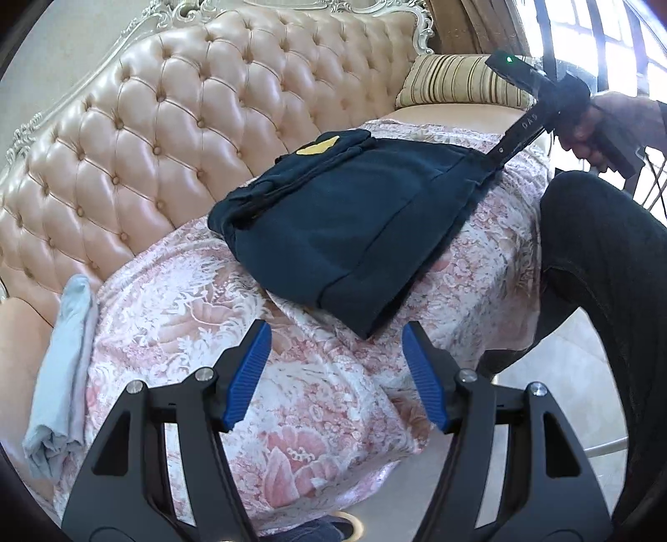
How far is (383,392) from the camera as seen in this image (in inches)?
6.91

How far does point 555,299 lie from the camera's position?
0.234 m

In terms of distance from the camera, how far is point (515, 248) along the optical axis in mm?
214

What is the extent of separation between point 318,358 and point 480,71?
3.097 feet

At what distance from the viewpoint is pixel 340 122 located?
78.9 cm

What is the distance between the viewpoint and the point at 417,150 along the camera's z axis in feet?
1.148

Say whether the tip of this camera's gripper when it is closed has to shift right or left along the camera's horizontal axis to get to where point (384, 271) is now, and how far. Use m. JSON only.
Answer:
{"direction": "right", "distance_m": 0.038}

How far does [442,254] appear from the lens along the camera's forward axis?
22.0 cm

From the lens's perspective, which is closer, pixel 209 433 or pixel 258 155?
pixel 209 433

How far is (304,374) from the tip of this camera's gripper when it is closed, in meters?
0.083

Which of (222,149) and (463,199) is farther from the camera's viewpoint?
(222,149)

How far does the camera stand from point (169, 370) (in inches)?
7.83

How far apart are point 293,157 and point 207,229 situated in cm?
23.0

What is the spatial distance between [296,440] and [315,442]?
0.014 m

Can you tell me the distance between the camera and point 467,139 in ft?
1.268

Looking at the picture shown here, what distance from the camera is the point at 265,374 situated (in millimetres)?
188

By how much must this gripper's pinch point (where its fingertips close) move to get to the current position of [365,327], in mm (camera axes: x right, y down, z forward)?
(21, 11, 48)

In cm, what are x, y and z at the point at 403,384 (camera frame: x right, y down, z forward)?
(5.2, 9.3, 17.9)

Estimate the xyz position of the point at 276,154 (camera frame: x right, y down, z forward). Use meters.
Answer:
(-0.179, -0.324, 0.700)

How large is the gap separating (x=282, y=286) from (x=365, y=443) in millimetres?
156

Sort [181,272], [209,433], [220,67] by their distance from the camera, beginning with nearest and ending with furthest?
[209,433]
[181,272]
[220,67]

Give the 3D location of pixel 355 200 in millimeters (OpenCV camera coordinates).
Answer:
(22, -73, 292)

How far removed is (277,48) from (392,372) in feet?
2.835

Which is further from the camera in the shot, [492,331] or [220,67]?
[220,67]

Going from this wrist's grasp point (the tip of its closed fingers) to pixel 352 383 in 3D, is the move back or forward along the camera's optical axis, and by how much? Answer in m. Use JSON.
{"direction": "forward", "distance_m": 0.047}

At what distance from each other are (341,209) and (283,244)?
76 millimetres

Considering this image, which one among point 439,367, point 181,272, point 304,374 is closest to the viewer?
point 439,367
